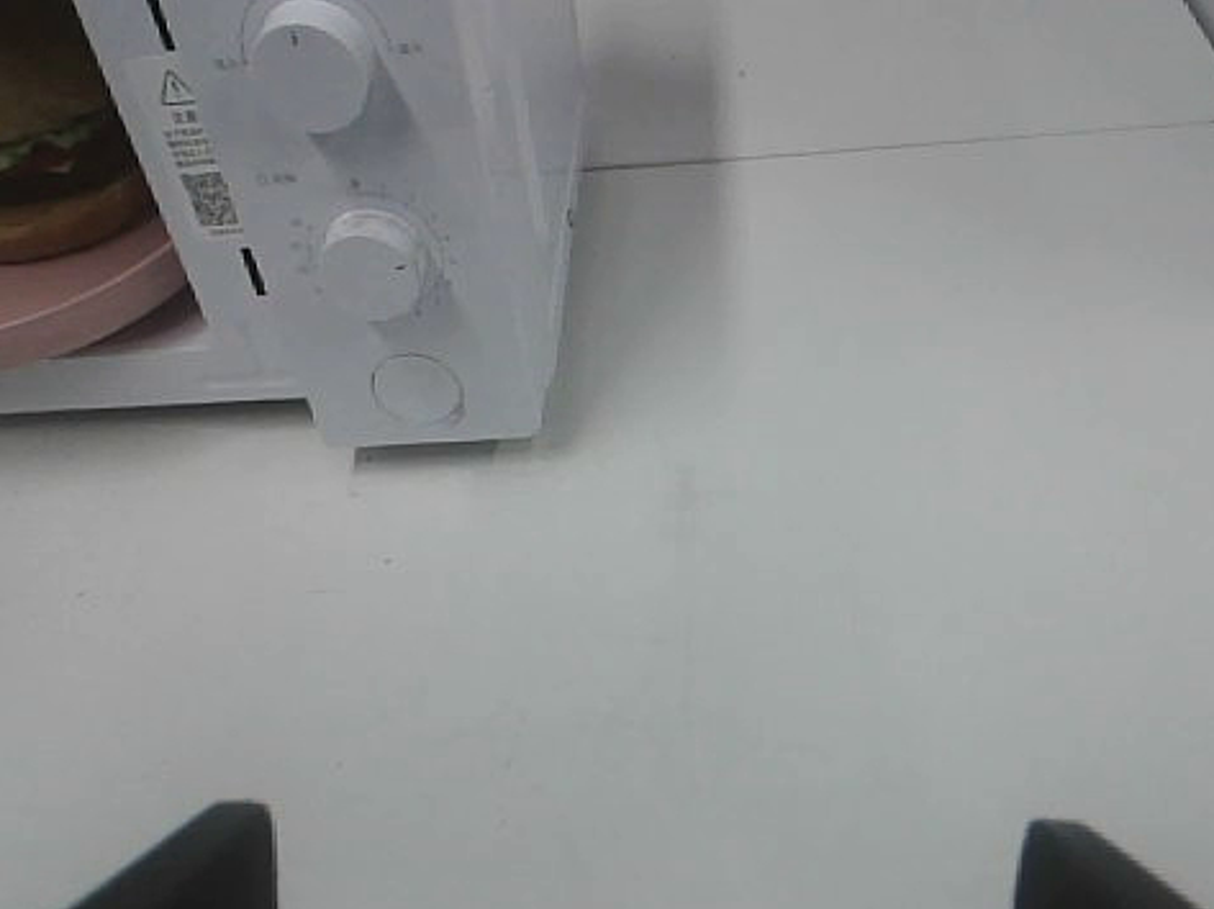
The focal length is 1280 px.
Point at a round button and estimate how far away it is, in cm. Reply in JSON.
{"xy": [378, 268], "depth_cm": 44.9}
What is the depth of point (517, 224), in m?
0.479
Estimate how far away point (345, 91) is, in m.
0.402
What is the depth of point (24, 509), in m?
0.547
